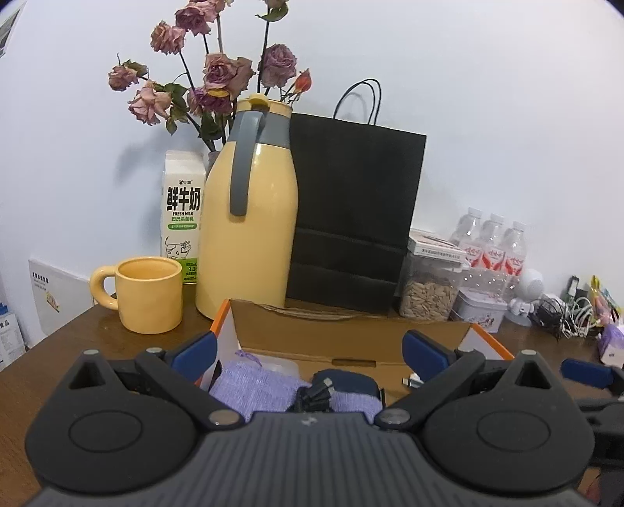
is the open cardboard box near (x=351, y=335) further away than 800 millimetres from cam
No.

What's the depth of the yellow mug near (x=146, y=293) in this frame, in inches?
Roughly 12.2 inches.

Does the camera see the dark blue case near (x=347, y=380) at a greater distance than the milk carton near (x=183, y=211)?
No.

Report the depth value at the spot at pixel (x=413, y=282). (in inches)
Roughly 19.3 inches.

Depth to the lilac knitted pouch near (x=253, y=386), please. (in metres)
Roughly 0.212 metres.

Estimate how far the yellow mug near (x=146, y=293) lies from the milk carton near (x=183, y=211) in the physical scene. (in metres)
Roughly 0.185 metres.

